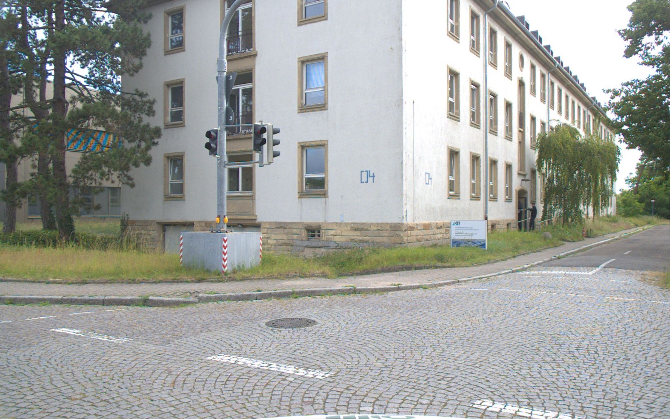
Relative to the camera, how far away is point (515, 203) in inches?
1357

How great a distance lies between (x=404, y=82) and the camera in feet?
70.6

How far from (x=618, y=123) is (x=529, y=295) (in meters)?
18.2

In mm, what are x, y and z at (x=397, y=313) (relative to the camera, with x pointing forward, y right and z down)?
(8760, 886, 1595)

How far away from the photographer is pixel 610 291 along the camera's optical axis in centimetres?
1132

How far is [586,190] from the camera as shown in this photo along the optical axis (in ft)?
116

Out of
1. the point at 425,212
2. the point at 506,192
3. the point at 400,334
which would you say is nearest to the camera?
the point at 400,334

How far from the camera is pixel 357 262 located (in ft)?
64.4

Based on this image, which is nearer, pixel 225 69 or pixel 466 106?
pixel 225 69

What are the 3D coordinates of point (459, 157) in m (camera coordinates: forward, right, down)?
(26.38, 5.57, -2.14)

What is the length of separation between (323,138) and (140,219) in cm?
1204

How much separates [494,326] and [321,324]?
237 centimetres

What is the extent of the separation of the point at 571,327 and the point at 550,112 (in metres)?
38.8

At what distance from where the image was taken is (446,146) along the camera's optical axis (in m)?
25.1

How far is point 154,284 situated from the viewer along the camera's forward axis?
40.2 feet

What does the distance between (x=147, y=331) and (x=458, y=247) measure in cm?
1429

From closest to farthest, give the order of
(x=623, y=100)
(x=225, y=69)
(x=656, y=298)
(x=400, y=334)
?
(x=400, y=334) < (x=656, y=298) < (x=225, y=69) < (x=623, y=100)

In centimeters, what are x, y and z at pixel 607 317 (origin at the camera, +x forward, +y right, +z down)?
(847, 401, 159)

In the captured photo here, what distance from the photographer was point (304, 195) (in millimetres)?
23794

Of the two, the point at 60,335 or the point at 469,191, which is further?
the point at 469,191

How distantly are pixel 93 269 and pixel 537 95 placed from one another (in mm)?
34026

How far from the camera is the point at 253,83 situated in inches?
1000

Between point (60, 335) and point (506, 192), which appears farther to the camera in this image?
point (506, 192)
